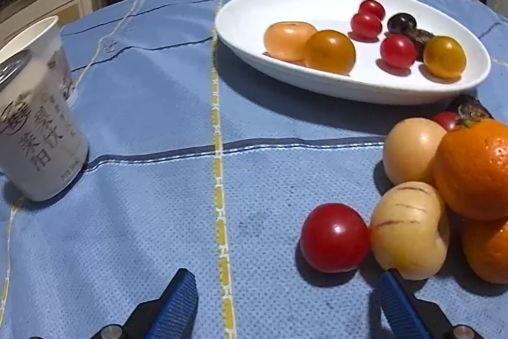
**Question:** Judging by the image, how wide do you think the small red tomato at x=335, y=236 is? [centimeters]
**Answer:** 2.9 cm wide.

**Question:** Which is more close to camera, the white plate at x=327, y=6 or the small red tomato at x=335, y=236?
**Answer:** The small red tomato, by the look of it.

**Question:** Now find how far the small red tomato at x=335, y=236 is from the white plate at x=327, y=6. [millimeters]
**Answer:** 308 mm

